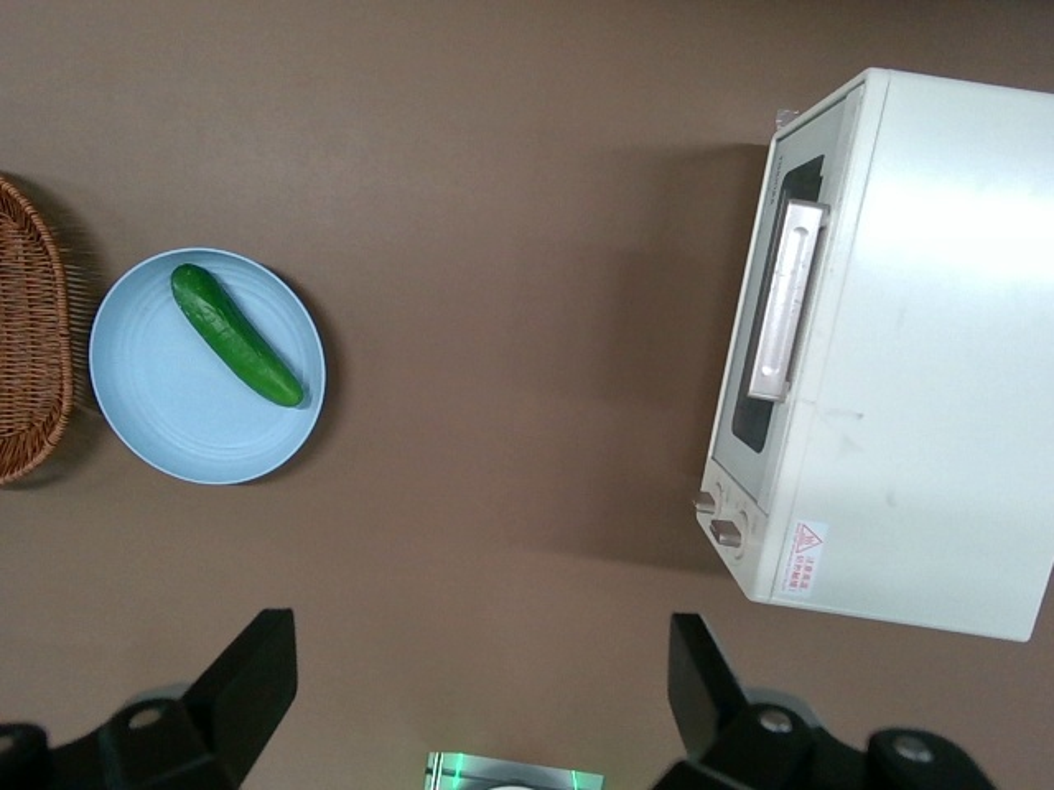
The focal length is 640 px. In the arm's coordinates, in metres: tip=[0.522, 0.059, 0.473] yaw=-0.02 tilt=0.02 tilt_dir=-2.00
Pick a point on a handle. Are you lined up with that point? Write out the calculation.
Handle: at (786, 302)
Where the gripper would land: (530, 380)
Gap right in the picture ≈ 0.176 m
Gap up in the picture ≈ 0.074 m
Picture right, in the arm's axes = (cos(yaw), sin(yaw)) = (cos(-0.02), sin(-0.02)) = (1.000, -0.020)
Picture up, in the arm's axes = (-sin(yaw), cos(yaw)) = (0.020, 1.000)
Move = gap right × picture right + gap up × picture up = 0.176 × (1.000, -0.020) + 0.074 × (0.020, 1.000) = (0.177, 0.070) m
New position = tip + move = (0.522, 0.059) + (0.177, 0.070) = (0.699, 0.129) m
Distance to move = √(0.177² + 0.070²) = 0.190 m
Lined up (within 0.02 m)? 0.190 ≥ 0.02, so no
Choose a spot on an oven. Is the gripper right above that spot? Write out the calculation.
Oven: at (939, 346)
Where the gripper would land: (530, 380)
Gap right in the picture ≈ 0.270 m
Gap up in the picture ≈ 0.042 m
Picture right, in the arm's axes = (cos(yaw), sin(yaw)) = (cos(-0.02), sin(-0.02)) = (1.000, -0.020)
Picture up, in the arm's axes = (-sin(yaw), cos(yaw)) = (0.020, 1.000)
Move = gap right × picture right + gap up × picture up = 0.270 × (1.000, -0.020) + 0.042 × (0.020, 1.000) = (0.271, 0.037) m
New position = tip + move = (0.522, 0.059) + (0.271, 0.037) = (0.793, 0.096) m
Distance to move = √(0.271² + 0.037²) = 0.274 m
Lined up (within 0.02 m)? 0.274 ≥ 0.02, so no
